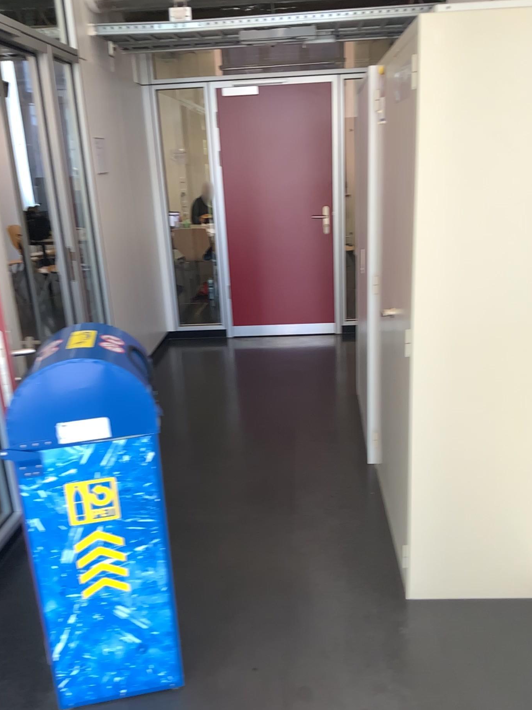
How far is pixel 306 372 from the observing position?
4564 mm

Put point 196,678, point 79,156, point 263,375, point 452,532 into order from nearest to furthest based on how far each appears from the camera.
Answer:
point 196,678 → point 452,532 → point 79,156 → point 263,375

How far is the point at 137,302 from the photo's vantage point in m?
4.88

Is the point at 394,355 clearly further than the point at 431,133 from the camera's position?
Yes

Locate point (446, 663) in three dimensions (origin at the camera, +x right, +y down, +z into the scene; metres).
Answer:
(0.57, 0.97, 1.95)

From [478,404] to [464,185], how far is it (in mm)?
698

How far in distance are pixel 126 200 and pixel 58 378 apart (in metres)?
3.32

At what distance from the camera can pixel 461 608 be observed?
2.18 m

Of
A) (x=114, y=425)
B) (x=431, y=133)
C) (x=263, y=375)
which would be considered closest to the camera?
(x=114, y=425)

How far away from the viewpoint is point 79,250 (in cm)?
366

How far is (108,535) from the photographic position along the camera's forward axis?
1722 millimetres

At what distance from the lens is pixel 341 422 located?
12.2 ft

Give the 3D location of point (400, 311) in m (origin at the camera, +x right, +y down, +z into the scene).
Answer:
(0.45, -0.15, 2.08)

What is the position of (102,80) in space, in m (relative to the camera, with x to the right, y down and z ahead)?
(-1.07, -1.79, 4.05)

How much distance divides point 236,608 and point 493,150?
174 cm

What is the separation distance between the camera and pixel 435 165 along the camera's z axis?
1792 mm

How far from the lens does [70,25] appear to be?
341cm

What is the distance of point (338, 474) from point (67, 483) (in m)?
1.73

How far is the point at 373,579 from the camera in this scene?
92.0 inches

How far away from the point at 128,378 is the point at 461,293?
1032 millimetres

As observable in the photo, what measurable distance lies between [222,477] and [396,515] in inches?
43.0

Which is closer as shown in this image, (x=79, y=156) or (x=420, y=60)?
(x=420, y=60)

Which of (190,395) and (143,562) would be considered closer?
(143,562)
